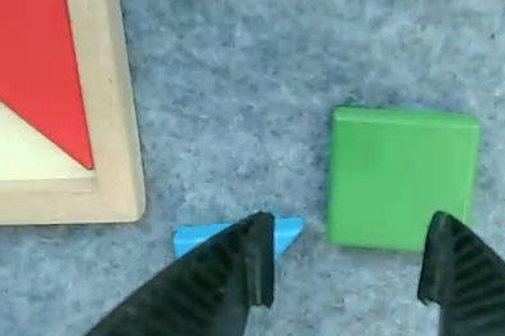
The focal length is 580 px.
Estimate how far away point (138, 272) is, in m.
0.166
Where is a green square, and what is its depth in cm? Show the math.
Location: (402, 166)
Edges: (330, 175), (473, 184)
Size in pixels = √((473 − 330)² + (184 − 175)²) = 143 px
True size ≈ 3.5 cm
Distance from the camera = focal length × true size / size in pixels = 580 × 3.5 / 143 = 14.2 cm
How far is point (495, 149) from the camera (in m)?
0.149
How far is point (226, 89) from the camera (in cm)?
14.8
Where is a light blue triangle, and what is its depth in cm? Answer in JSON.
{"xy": [285, 236], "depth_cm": 15.6}
